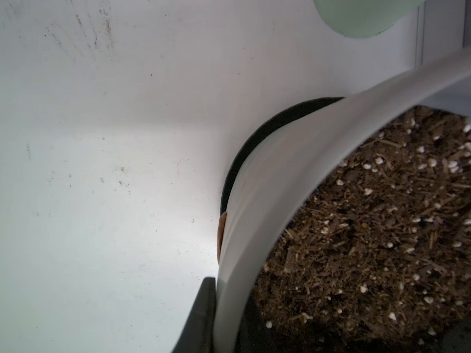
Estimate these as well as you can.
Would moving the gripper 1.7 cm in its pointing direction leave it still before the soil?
Yes.
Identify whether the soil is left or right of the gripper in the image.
Right.
